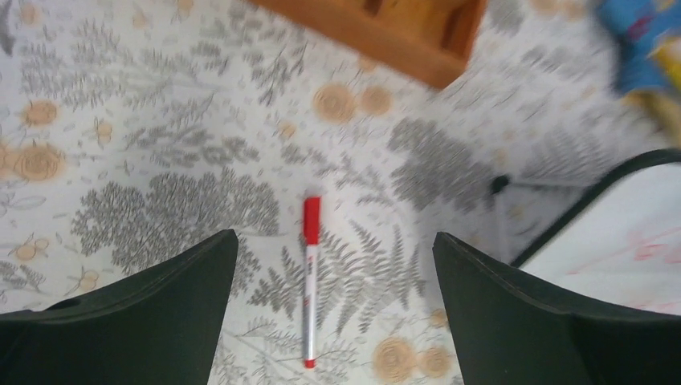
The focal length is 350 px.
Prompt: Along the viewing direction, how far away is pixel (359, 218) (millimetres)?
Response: 312 millimetres

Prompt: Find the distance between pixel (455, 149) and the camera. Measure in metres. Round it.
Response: 0.34 metres

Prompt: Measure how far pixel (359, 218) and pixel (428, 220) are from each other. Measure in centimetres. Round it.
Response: 7 centimetres

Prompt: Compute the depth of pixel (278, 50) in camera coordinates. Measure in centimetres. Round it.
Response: 31 centimetres

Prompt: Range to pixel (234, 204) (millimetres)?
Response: 288 millimetres

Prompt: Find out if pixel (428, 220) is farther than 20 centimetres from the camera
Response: yes

